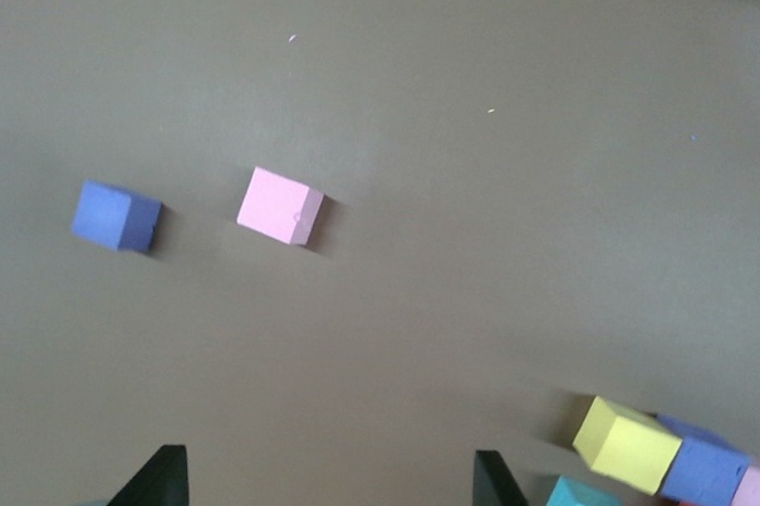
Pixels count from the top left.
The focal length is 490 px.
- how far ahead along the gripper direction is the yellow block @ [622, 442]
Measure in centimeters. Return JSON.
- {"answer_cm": 28.6}
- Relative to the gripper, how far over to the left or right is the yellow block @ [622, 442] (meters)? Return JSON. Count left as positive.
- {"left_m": -0.257}
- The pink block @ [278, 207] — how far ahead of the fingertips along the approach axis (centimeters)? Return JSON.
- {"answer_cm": 32.9}
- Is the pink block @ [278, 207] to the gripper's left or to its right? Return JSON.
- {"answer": "left"}
